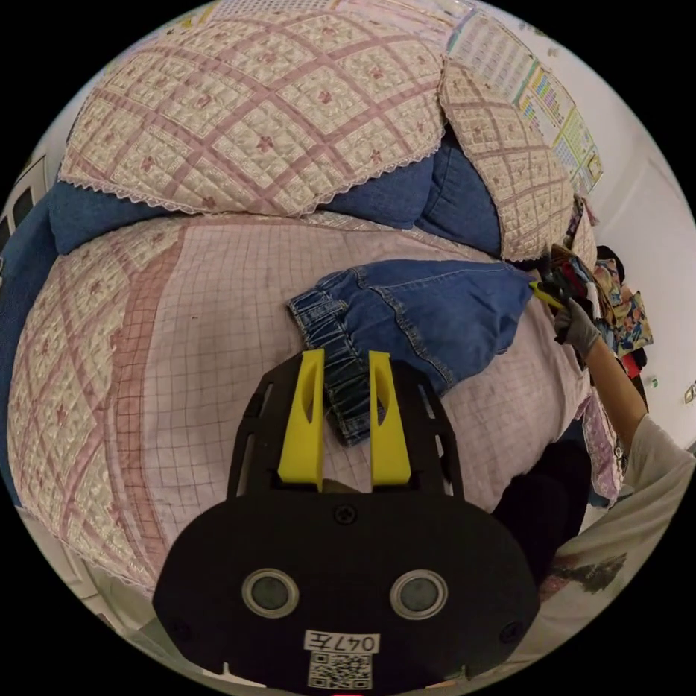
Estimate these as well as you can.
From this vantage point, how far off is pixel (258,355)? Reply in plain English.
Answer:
I'd estimate 25.6 centimeters.
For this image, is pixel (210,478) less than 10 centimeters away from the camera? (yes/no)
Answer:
No.
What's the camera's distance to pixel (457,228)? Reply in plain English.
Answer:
Estimated at 60.3 centimeters.
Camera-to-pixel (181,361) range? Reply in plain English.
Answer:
21.7 centimeters.
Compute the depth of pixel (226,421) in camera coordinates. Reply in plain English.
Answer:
It's about 20.7 centimeters away.
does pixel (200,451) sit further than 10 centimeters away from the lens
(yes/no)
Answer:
Yes.
